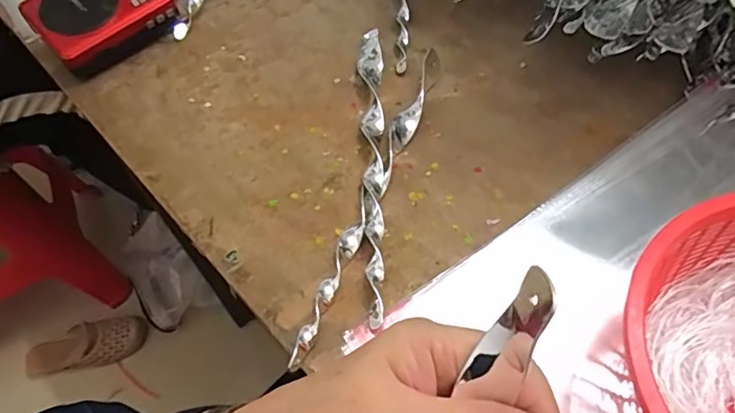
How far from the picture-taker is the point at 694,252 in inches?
11.73

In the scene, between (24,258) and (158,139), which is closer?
(158,139)

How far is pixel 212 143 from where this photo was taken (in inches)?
17.79

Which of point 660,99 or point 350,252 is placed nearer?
point 350,252

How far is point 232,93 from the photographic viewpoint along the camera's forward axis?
19.13 inches

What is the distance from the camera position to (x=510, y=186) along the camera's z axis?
40.3 cm

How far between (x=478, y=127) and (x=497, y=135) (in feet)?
0.058

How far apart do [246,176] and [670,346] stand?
312mm

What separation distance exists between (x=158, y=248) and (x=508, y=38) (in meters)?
0.883

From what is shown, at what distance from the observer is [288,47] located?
1.701 ft

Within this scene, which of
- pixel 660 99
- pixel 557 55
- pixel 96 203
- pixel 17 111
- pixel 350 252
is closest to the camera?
pixel 350 252

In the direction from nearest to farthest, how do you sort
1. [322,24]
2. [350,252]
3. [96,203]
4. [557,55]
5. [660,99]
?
[350,252]
[660,99]
[557,55]
[322,24]
[96,203]

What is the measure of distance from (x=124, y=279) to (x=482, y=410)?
47.30 inches

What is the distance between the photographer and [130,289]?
1.201 m

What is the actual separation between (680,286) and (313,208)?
0.806 feet

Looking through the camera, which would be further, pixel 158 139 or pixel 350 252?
pixel 158 139

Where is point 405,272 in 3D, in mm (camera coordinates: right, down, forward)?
(26, 45, 370)

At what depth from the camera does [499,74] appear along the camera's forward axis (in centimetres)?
47.5

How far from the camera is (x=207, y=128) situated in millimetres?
462

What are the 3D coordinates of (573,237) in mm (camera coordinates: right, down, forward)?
(142, 21, 372)

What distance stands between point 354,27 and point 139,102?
0.699 feet

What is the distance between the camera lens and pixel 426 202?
0.403 m

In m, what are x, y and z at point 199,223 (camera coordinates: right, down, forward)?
(-0.125, 0.013, 0.400)
